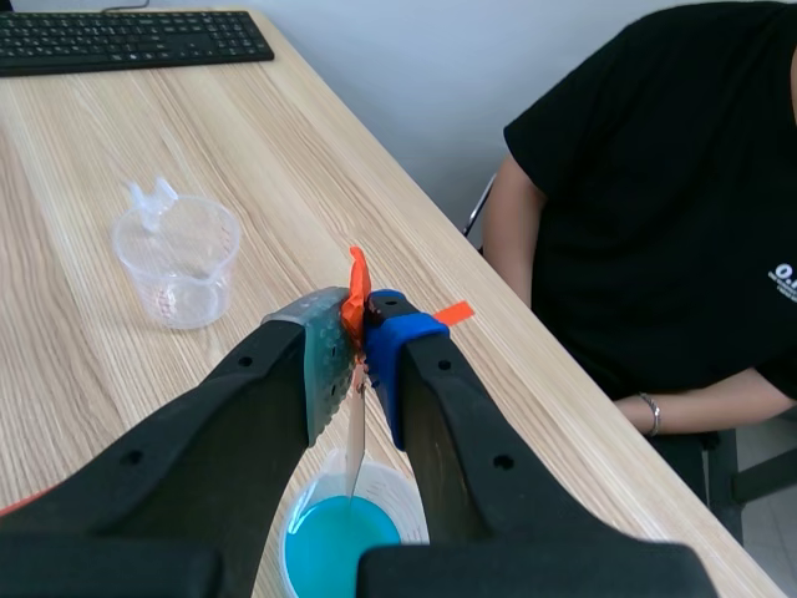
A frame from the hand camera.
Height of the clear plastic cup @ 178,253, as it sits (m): 0.090
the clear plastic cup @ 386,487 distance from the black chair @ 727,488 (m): 1.243
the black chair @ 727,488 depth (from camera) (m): 1.194
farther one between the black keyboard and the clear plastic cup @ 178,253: black keyboard
